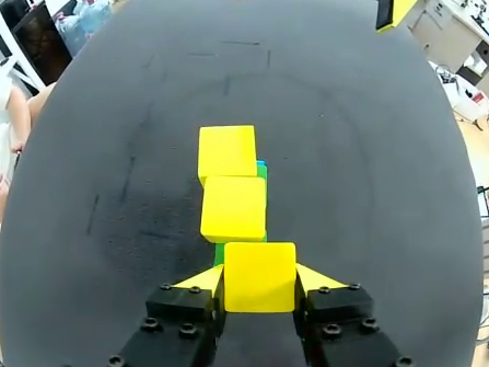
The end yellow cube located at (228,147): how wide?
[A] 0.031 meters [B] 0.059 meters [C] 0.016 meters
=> A
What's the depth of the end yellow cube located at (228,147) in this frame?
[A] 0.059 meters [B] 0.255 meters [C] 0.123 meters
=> C
